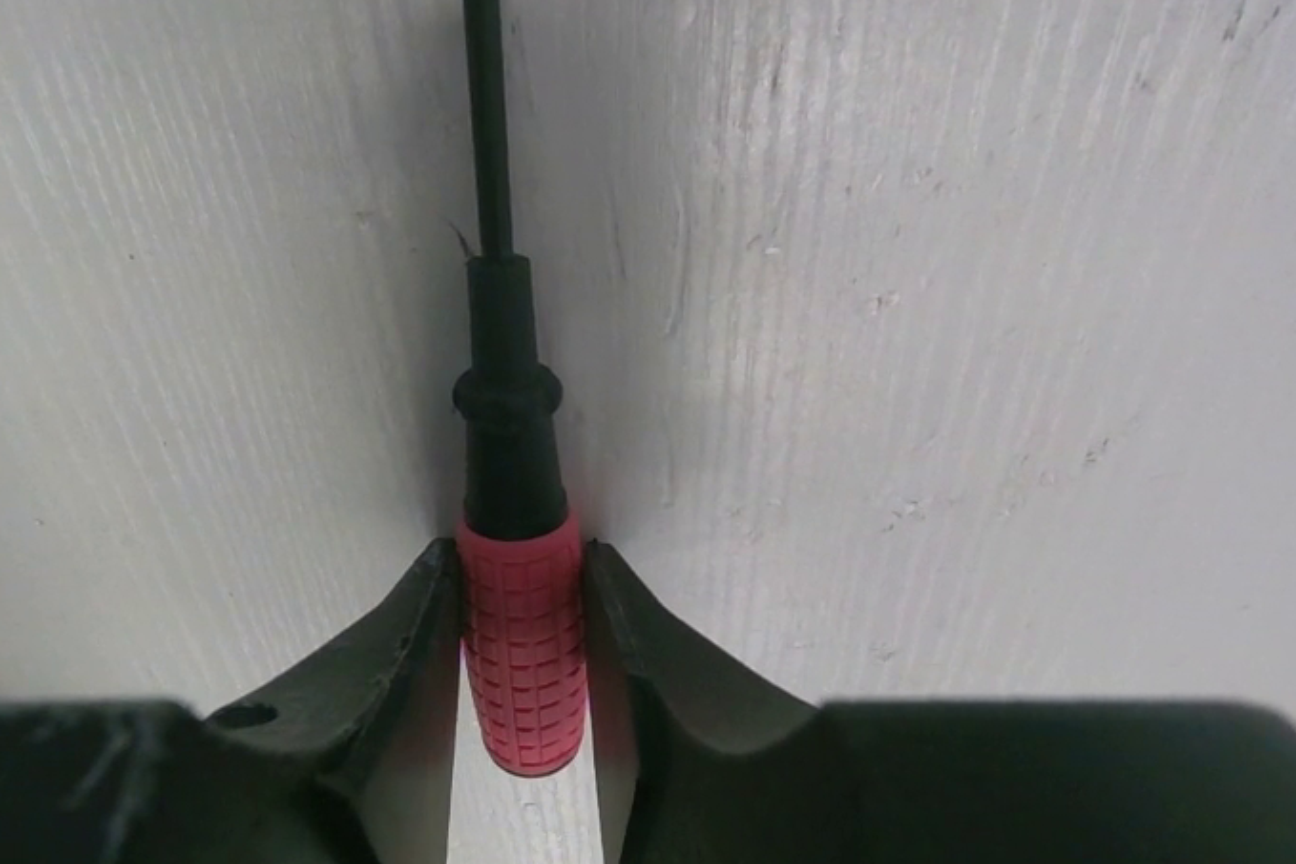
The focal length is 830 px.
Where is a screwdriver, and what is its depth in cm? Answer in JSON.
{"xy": [518, 540], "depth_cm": 12.8}
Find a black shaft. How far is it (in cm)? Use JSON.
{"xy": [483, 44], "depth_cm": 10.2}
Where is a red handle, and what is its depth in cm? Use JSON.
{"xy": [523, 603], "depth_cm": 13.3}
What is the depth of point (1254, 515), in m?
0.141
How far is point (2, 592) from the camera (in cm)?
16.3
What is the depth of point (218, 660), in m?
0.172
